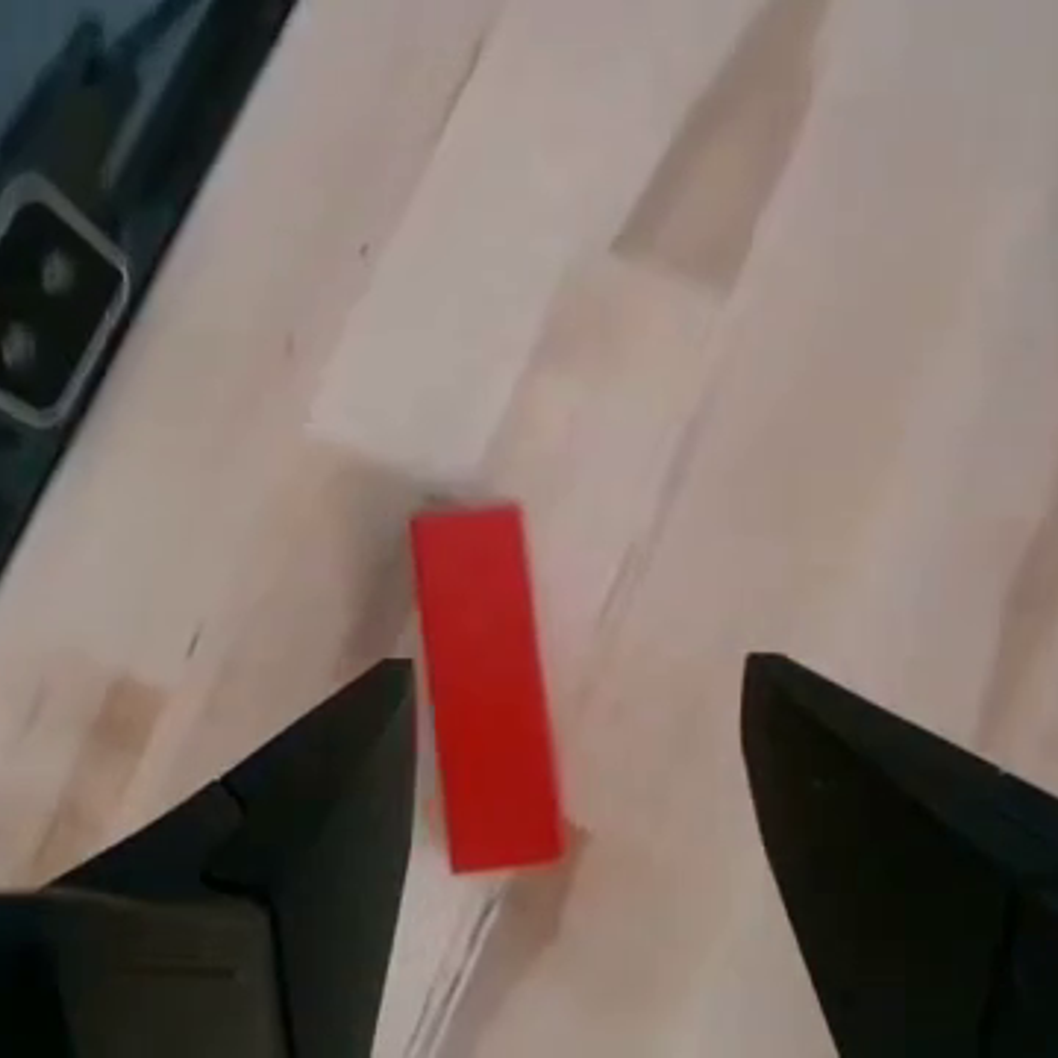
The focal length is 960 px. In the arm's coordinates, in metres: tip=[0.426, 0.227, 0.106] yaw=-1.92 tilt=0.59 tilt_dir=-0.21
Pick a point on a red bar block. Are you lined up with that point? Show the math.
Red bar block: pixel (489, 686)
Going straight down, the gripper lands at: (591, 720)
Error right in the picture ≈ -0.022 m
Error up in the picture ≈ 0.007 m
Picture right, in the arm's axes = (cos(yaw), sin(yaw)) = (cos(-1.92), sin(-1.92)) = (-0.342, -0.940)
Picture up, in the arm's axes = (-sin(yaw), cos(yaw)) = (0.940, -0.342)
Move = error right × picture right + error up × picture up = -0.022 × (-0.342, -0.940) + 0.007 × (0.940, -0.342) = (0.014, 0.018) m
Goal = tip + move = (0.426, 0.227) + (0.014, 0.018) = (0.440, 0.245) m
Distance to move = √(0.014² + 0.018²) = 0.023 m
Lined up (within 0.02 m)? 0.023 ≥ 0.02, so no
